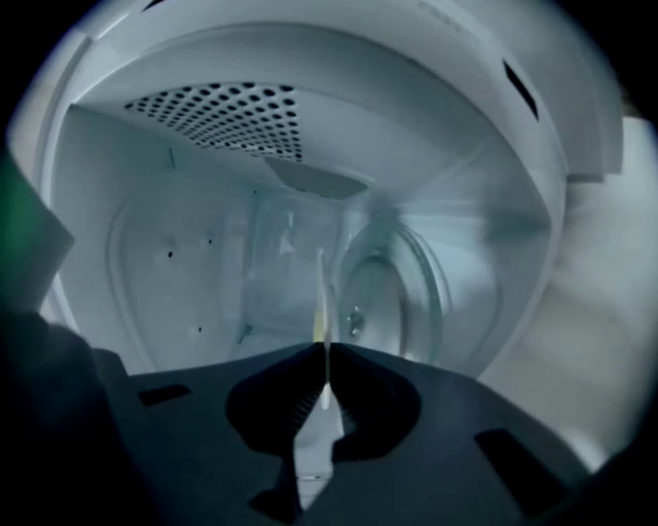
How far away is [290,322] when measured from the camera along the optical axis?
306mm

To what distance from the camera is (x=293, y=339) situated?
0.300 m

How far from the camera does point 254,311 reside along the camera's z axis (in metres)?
0.290

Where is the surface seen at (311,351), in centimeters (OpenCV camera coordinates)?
(-1.2, 5.7, 9.2)

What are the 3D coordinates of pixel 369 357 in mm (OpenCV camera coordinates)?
(23, 53, 80)

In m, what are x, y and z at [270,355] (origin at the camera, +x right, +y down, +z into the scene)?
(-0.033, 0.052, 0.078)

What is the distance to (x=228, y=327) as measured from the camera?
238 millimetres

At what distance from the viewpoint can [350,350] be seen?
0.295ft

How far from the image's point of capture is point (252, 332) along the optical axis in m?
0.284

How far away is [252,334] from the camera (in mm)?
280

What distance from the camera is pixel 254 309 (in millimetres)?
289

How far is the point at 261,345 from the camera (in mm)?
269
